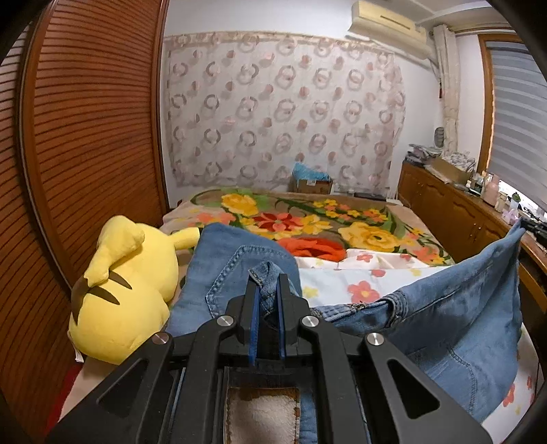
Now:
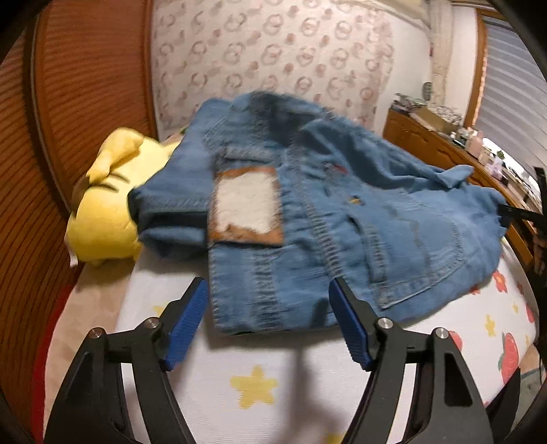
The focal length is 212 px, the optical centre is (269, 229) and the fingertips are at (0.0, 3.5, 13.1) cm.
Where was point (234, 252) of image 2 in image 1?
out of view
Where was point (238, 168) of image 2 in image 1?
[252, 387]
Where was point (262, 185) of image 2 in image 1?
[280, 412]
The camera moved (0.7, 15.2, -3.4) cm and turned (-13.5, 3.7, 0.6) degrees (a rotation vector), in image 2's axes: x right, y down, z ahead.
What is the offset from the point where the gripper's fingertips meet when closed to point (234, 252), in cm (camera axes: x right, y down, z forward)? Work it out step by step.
Same point in image 1: out of view, so can't triangulate
Depth by eye ≈ 14.5 cm
Right of the camera = (x - centre x) · depth / focal length = (234 - 269) · 14.5 / 212 = -2.4 cm
Down from the camera = (y - centre y) · depth / focal length = (252 - 229) · 14.5 / 212 = 1.6 cm
From the fingertips = (right, down, depth) - fingertips = (-2.4, 1.6, 14.5) - (0.0, 3.5, 13.1) = (-2.4, -1.9, 1.4) cm
Would the fingertips close on that exact spot? no
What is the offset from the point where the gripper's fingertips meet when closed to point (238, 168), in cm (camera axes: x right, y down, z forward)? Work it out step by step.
Same point in image 1: (252, 387)
Lens distortion: too large to triangulate
Depth by eye ≈ 18.6 cm
Right of the camera ≈ -2.8 cm
Down from the camera ≈ -5.6 cm
From the fingertips = (right, down, depth) - fingertips = (-2.8, -5.6, 18.6) - (0.0, 3.5, 13.1) = (-2.8, -9.1, 5.5) cm
Would the fingertips close on that exact spot? no
